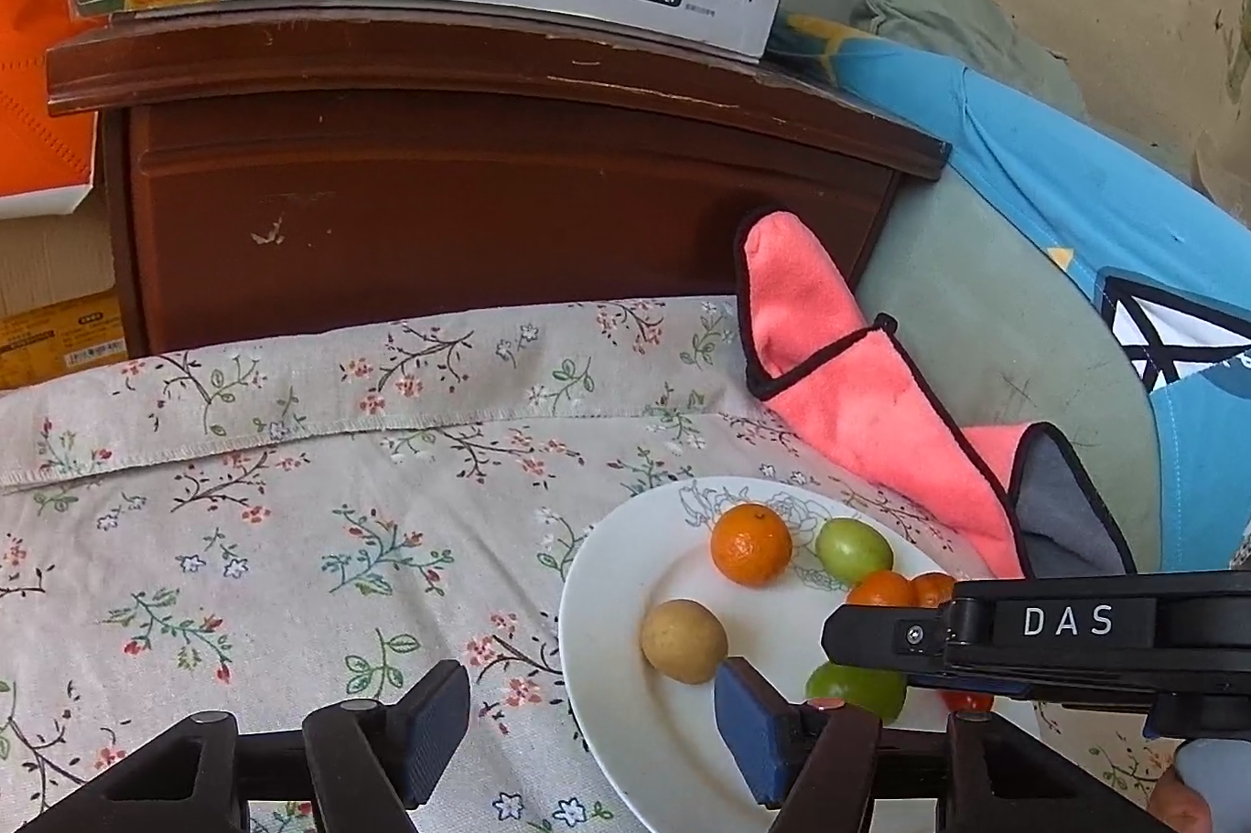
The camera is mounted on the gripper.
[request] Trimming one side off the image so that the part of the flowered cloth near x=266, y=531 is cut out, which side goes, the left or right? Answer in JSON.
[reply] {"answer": "left"}
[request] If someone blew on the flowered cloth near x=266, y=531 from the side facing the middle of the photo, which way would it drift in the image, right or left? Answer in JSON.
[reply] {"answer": "left"}
